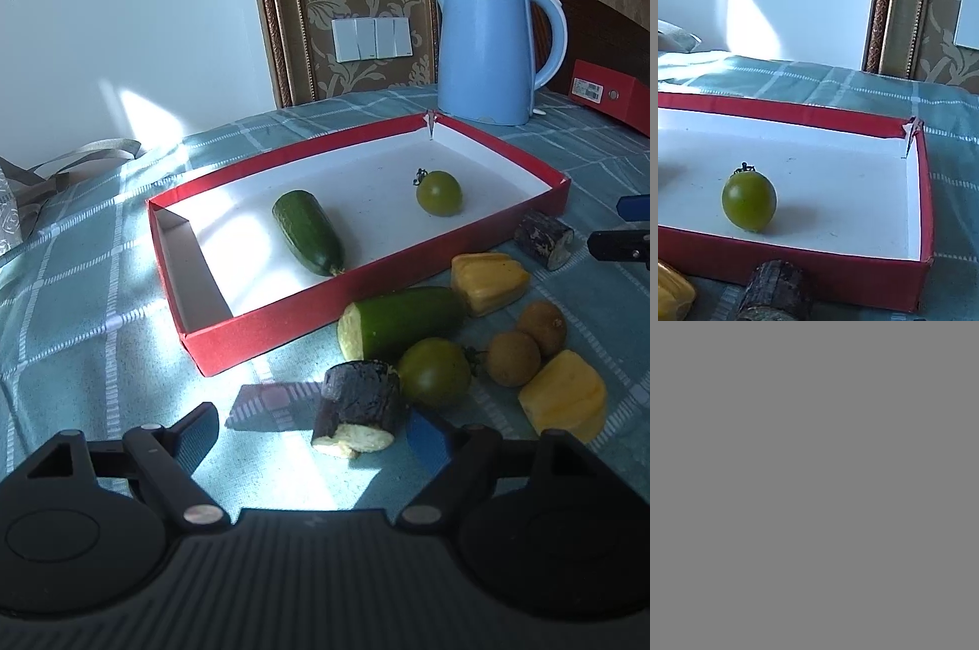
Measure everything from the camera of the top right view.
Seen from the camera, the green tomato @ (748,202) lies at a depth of 25.7 cm.
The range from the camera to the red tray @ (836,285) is 22.2 cm.
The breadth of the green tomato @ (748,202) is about 3.5 cm.
